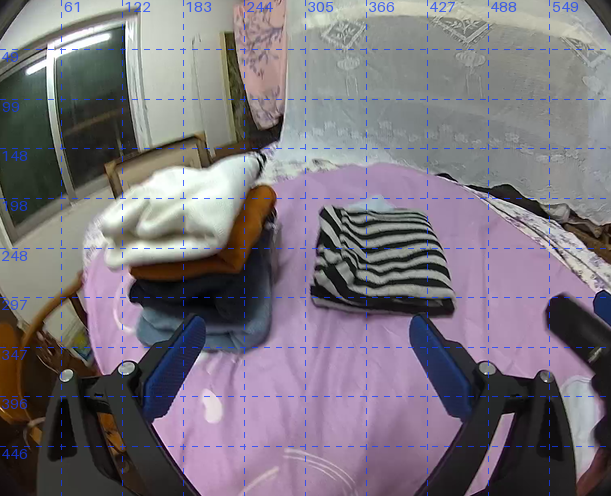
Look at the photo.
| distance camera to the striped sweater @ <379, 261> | 35.8 cm |
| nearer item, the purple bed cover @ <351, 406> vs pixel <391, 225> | the purple bed cover @ <351, 406> |
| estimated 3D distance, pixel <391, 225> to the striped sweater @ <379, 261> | 7.4 cm |
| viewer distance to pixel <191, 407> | 21.1 cm |
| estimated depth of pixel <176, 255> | 20.4 cm |
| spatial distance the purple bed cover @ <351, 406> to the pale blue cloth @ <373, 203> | 44.9 cm |
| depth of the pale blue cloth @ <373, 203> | 55.7 cm |
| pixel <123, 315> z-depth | 31.3 cm |
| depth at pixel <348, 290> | 29.7 cm |
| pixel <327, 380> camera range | 24.0 cm |
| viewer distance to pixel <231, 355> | 27.1 cm |
